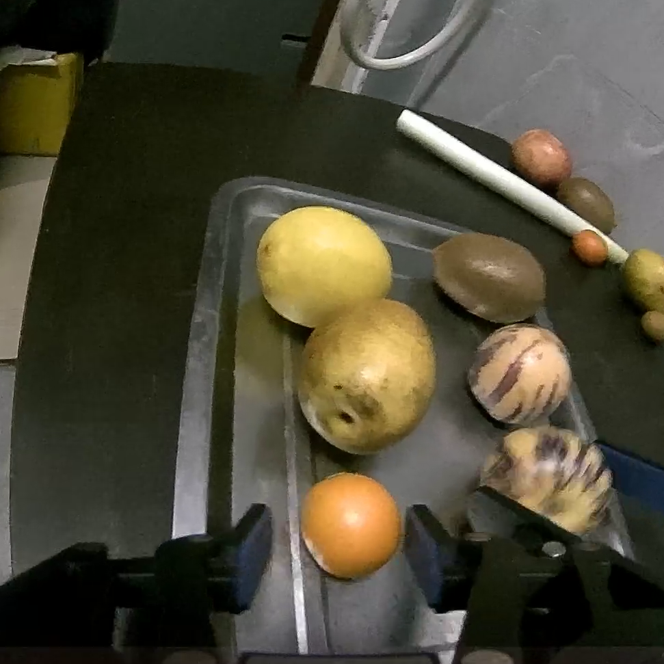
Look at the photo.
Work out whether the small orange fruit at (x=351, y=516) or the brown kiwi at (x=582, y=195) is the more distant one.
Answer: the brown kiwi
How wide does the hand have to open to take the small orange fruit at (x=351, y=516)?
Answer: about 32 millimetres
